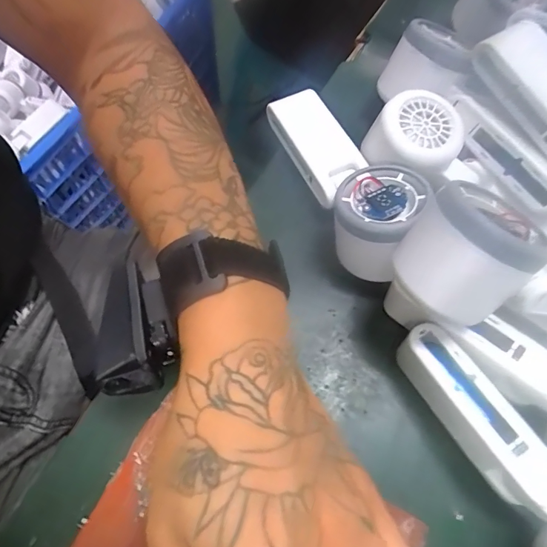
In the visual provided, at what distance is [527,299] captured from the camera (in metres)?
0.220

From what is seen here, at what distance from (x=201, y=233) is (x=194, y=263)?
17 mm

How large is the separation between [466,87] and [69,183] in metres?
0.755

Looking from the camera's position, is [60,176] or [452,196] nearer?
[452,196]

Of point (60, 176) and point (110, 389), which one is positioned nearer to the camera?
point (110, 389)

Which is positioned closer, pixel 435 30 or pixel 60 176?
pixel 435 30

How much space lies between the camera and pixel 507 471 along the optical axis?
212 millimetres

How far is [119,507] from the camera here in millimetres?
202

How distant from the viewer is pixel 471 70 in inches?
11.18

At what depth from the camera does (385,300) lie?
0.914 feet

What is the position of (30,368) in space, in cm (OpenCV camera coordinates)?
(-20.9, 8.1, 36.4)

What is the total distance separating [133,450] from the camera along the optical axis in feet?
0.695

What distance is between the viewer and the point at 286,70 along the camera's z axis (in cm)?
74.1

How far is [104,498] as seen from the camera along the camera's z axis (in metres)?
0.204

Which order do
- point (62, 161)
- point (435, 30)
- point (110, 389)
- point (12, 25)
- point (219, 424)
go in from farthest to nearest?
point (62, 161)
point (435, 30)
point (12, 25)
point (110, 389)
point (219, 424)

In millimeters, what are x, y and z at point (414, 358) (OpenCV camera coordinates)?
(80, 48, 240)

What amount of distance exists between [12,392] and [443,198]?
1.167 feet

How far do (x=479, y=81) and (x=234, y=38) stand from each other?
2.092 feet

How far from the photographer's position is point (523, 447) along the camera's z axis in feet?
0.695

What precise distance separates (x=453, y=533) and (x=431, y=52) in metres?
0.305

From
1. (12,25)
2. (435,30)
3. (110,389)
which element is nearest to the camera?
(110,389)

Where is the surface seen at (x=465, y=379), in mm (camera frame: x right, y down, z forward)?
(104, 57, 230)

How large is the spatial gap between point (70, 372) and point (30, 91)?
25.36 inches
